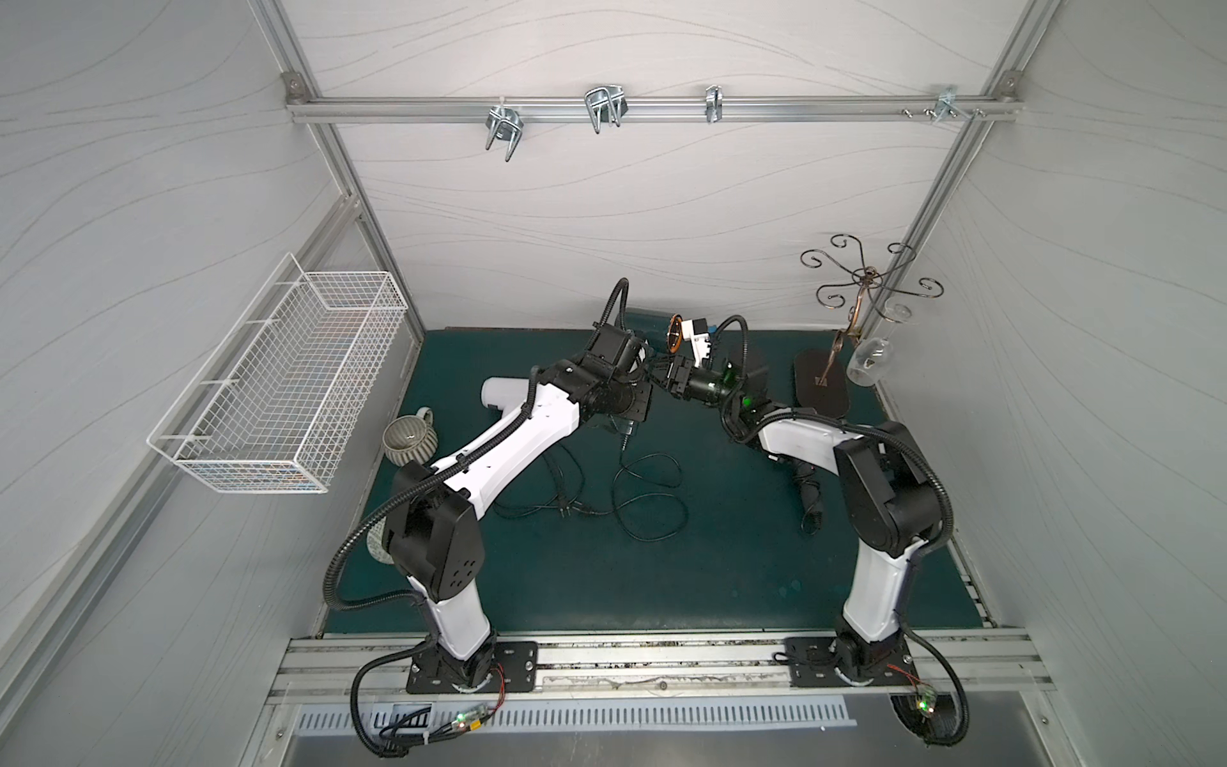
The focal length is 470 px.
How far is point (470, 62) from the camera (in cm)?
79.2
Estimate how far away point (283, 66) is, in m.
0.768
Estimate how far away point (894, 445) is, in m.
0.543
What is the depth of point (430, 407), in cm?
103.0
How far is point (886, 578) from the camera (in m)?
0.565
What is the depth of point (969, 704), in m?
0.706
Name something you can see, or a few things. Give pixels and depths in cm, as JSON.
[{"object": "white wire basket", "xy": [283, 402], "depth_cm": 70.1}, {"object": "striped ceramic mug", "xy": [408, 440], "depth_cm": 101.9}, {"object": "green dryer black cord", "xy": [614, 493], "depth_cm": 94.6}, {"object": "metal u-bolt bracket", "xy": [606, 104], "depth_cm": 78.8}, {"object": "clear wine glass", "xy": [869, 358], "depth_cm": 88.0}, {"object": "aluminium top rail", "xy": [301, 110], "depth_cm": 79.1}]
